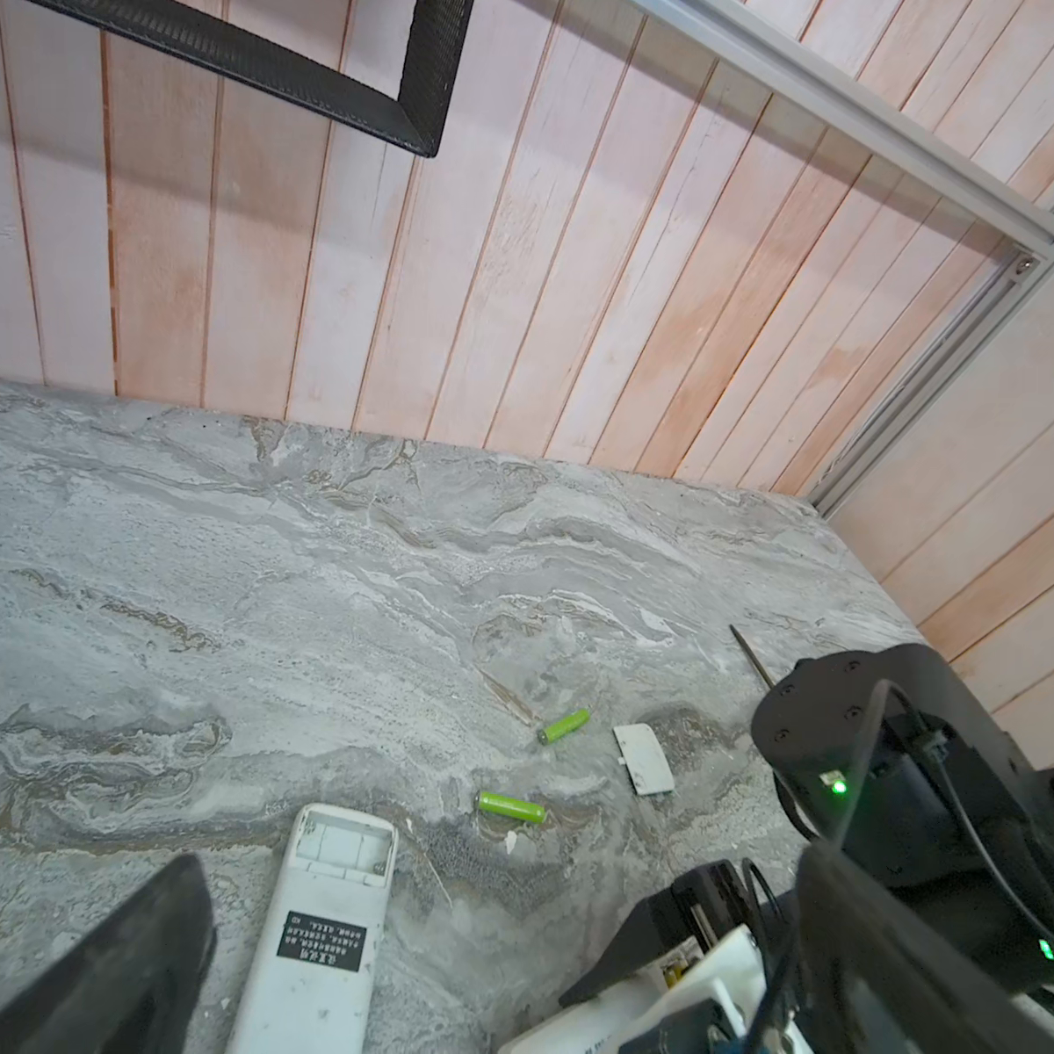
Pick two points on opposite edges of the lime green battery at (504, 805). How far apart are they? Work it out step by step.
True size ≈ 4.3 cm
Opposite edges: (478, 799), (545, 815)
Size in pixels = √((545 − 478)² + (815 − 799)²) = 69 px
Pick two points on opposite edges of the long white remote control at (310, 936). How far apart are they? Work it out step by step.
True size ≈ 5.3 cm
Opposite edges: (264, 924), (376, 954)
Size in pixels = √((376 − 264)² + (954 − 924)²) = 116 px
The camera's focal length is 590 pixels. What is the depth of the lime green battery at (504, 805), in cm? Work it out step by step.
Depth = focal length × true size ÷ size in pixels = 590 × 4.3 ÷ 69 = 36.8 cm
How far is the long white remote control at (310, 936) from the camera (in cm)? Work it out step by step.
Depth = focal length × true size ÷ size in pixels = 590 × 5.3 ÷ 116 = 27.0 cm
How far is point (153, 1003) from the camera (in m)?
0.079
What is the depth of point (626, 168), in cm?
51.6
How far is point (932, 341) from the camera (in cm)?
76.4
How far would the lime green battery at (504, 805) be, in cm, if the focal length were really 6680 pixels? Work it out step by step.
Depth = focal length × true size ÷ size in pixels = 6680 × 4.3 ÷ 69 = 416.3 cm
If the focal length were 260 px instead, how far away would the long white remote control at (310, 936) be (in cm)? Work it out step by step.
Depth = focal length × true size ÷ size in pixels = 260 × 5.3 ÷ 116 = 11.9 cm
